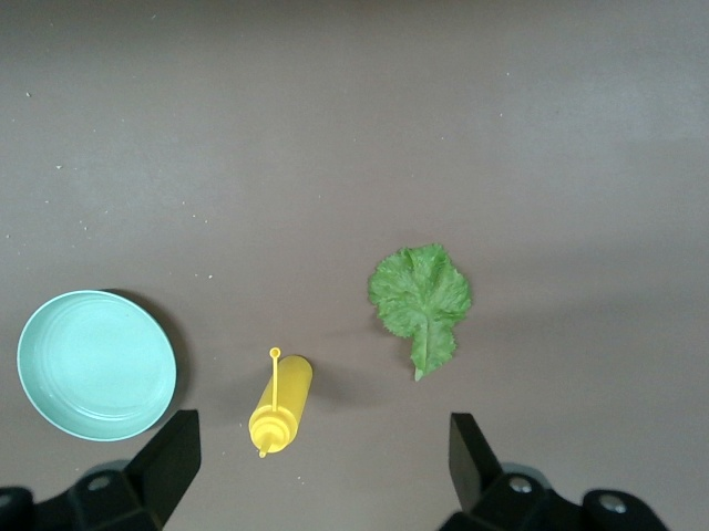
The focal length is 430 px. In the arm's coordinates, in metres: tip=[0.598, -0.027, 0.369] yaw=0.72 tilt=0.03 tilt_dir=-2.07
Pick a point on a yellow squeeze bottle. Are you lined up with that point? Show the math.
Yellow squeeze bottle: at (274, 420)
Where the gripper would land: (354, 277)
Offset right in the picture ≈ -0.073 m
Offset up in the picture ≈ -0.115 m
Picture right, in the arm's axes = (cos(yaw), sin(yaw)) = (cos(0.72), sin(0.72)) = (0.752, 0.659)
Picture up, in the arm's axes = (-sin(yaw), cos(yaw)) = (-0.659, 0.752)
Move = offset right * picture right + offset up * picture up = -0.073 * (0.752, 0.659) + (-0.115) * (-0.659, 0.752) = (0.021, -0.135) m
New position = tip + move = (0.598, -0.027) + (0.021, -0.135) = (0.619, -0.162) m
Length of the move = sqrt(0.021^2 + (-0.135)^2) = 0.137 m
Lined up (within 0.02 m)? 0.137 >= 0.02, so no
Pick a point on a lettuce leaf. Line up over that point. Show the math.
Lettuce leaf: at (419, 293)
Where the gripper would land: (354, 277)
Offset right in the picture ≈ 0.078 m
Offset up in the picture ≈ -0.018 m
Picture right, in the arm's axes = (cos(yaw), sin(yaw)) = (cos(0.72), sin(0.72)) = (0.752, 0.659)
Picture up, in the arm's axes = (-sin(yaw), cos(yaw)) = (-0.659, 0.752)
Move = offset right * picture right + offset up * picture up = 0.078 * (0.752, 0.659) + (-0.018) * (-0.659, 0.752) = (0.071, 0.038) m
New position = tip + move = (0.598, -0.027) + (0.071, 0.038) = (0.669, 0.011) m
Length of the move = sqrt(0.071^2 + 0.038^2) = 0.081 m
Lined up to begin with (within 0.02 m)? 0.081 >= 0.02, so no
